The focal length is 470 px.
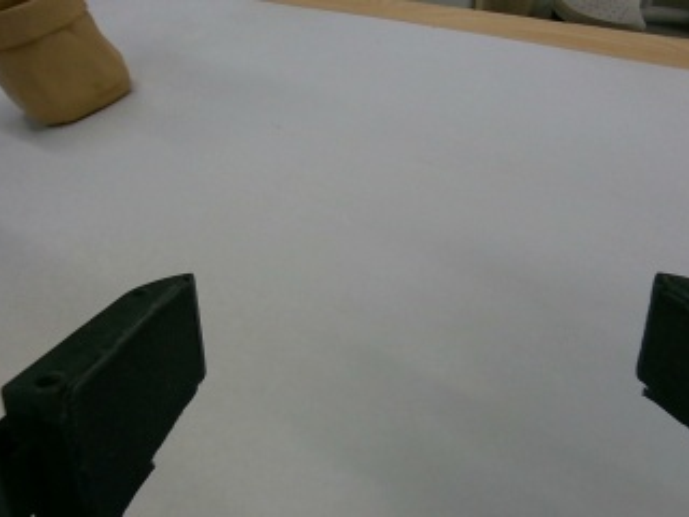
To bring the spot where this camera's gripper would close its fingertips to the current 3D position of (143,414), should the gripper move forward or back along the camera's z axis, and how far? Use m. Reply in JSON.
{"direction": "back", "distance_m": 0.037}

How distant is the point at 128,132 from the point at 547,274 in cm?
28.7

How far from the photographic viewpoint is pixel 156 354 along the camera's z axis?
78mm

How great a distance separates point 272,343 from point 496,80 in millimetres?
239

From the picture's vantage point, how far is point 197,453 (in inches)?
6.70

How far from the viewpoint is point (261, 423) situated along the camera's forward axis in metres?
0.174

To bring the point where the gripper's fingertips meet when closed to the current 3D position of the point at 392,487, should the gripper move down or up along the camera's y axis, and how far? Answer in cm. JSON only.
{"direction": "down", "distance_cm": 6.9}

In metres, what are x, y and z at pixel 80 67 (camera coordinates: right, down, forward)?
(-0.179, -0.130, 0.331)

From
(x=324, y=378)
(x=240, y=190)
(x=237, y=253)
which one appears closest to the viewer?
(x=324, y=378)

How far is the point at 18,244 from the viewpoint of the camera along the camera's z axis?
0.263 meters

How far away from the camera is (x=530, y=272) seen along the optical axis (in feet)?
0.665

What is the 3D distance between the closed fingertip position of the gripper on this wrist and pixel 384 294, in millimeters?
95

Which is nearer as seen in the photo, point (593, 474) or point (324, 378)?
point (593, 474)

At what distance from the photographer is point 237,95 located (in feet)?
1.137

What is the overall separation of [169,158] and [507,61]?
244 mm

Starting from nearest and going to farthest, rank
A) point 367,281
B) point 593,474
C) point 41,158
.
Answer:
point 593,474, point 367,281, point 41,158

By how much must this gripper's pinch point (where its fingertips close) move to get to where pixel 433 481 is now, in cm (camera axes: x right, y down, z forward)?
(1.2, 6.7, 4.0)

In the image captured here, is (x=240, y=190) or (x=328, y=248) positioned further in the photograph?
(x=240, y=190)

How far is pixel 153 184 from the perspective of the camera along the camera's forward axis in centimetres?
28.5

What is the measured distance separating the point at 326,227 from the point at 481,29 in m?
0.291

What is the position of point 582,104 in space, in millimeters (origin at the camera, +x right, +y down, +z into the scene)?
(150, -97, 284)

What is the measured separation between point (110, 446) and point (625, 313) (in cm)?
18.7

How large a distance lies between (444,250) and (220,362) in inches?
4.34

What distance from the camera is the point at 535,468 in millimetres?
149

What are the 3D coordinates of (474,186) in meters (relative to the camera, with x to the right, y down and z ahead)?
(0.070, -0.039, 0.246)

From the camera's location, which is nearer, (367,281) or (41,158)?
(367,281)

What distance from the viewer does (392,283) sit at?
0.687 feet
